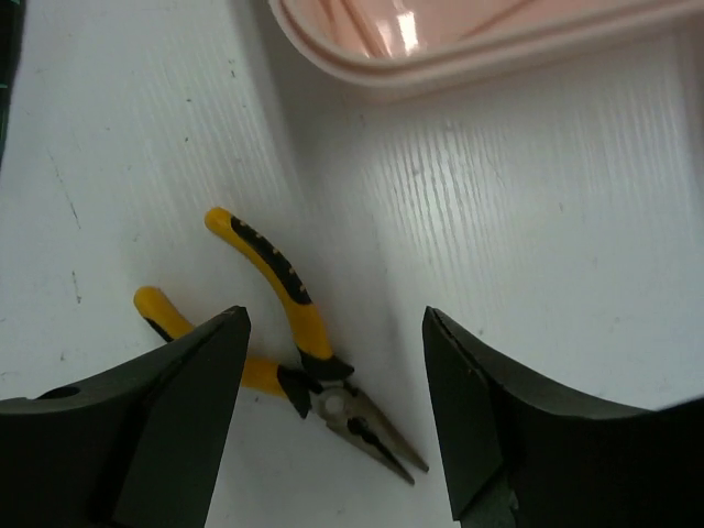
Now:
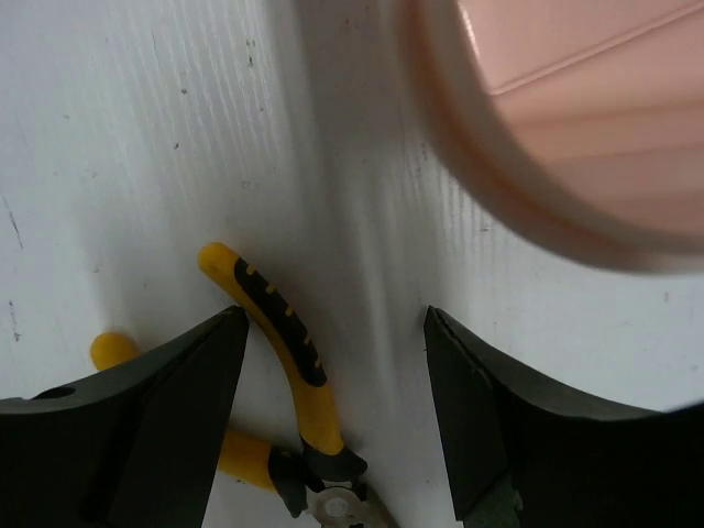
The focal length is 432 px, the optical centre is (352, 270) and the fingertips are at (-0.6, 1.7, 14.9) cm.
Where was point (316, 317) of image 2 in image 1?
[297, 253]
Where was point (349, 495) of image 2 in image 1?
[343, 393]
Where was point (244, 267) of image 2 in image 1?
[238, 222]
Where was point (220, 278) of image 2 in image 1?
[222, 228]
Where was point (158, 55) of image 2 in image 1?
[169, 78]
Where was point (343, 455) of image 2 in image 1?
[333, 361]
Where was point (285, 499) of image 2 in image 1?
[294, 403]
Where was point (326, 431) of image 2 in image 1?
[317, 341]
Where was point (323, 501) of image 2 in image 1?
[324, 400]
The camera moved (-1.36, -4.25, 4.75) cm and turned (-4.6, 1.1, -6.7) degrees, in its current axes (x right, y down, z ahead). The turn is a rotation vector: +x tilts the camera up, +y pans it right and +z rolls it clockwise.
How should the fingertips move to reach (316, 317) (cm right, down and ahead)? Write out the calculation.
Match in image 1: (297, 253)
Lens distortion: small
With the camera's turn undone = (297, 253) rotated by (4.6, -1.1, 6.7) degrees = (293, 211)
Parallax in y = 211 − 317 = -106 px
Pixels from centre = 211 − 270 = -59 px
Depth = (focal length × move down − pixels from centre × move ahead) / parallax = (432 × (-4.25) − (-59) × 4.75) / (-106) = (-1836 − (-280.25)) / (-106) = -1555.75 / (-106) = 14.7 cm
Right of the camera = (x − centre x) × depth / focal length = (316 − 352) × 14.7 / 432 = -1.2 cm
Down from the camera = (y − centre y) × depth / focal length = (317 − 270) × 14.7 / 432 = 1.6 cm
From the fingertips = (right, down, depth) − fingertips = (-1.2, 1.6, 14.7) − (-0.6, 1.7, 14.9) = (-0.6, -0.1, -0.2) cm
Between the fingers? yes
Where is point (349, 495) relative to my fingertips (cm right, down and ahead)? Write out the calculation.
Match in image 1: (343, 393)
Lens distortion: small
With the camera's turn undone = (343, 393) rotated by (4.6, -1.1, 6.7) degrees = (323, 354)
Parallax in y = 354 − 495 = -141 px
Pixels from centre = 354 − 270 = 84 px
Depth = (focal length × move down − pixels from centre × move ahead) / parallax = (432 × (-4.25) − 84 × 4.75) / (-141) = (-1836 − 399) / (-141) = -2235 / (-141) = 15.9 cm
Right of the camera = (x − centre x) × depth / focal length = (349 − 352) × 15.9 / 432 = -0.1 cm
Down from the camera = (y − centre y) × depth / focal length = (495 − 270) × 15.9 / 432 = 8.3 cm
From the fingertips = (right, down, depth) − fingertips = (-0.1, 8.3, 15.9) − (-0.6, 1.7, 14.9) = (0.5, 6.6, 1.0) cm
Between the fingers? no
